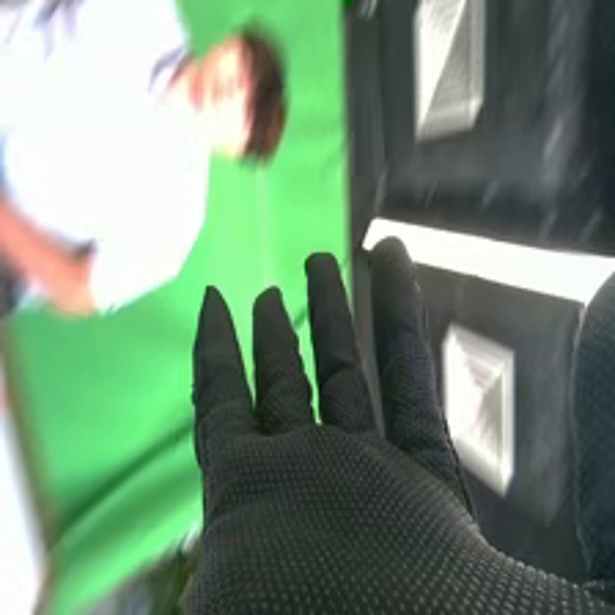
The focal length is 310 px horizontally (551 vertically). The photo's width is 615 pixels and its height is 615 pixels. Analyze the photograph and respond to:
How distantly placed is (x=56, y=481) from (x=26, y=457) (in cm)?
106.3

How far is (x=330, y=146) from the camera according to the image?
1636 mm

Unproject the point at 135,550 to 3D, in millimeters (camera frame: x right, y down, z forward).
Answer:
(-779, 615, 1368)

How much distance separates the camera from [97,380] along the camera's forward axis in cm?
125.5

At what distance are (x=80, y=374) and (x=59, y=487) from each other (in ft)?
0.904

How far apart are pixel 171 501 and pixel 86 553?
343mm

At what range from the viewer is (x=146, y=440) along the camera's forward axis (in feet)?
4.437

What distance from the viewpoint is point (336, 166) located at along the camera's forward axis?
5.422ft

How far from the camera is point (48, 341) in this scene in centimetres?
118.1

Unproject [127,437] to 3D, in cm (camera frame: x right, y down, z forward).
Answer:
(-78.5, 32.0, 131.9)

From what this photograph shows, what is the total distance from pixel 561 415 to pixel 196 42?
2.151 metres

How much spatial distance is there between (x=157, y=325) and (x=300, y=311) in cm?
67.2

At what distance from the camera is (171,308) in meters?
1.353

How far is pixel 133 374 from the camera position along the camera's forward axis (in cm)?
130.8

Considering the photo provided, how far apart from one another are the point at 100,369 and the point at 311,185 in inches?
41.49

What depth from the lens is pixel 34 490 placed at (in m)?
0.437

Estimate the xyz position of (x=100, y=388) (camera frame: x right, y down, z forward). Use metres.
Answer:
(-0.864, 0.193, 1.261)

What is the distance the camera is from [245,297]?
4.905 ft
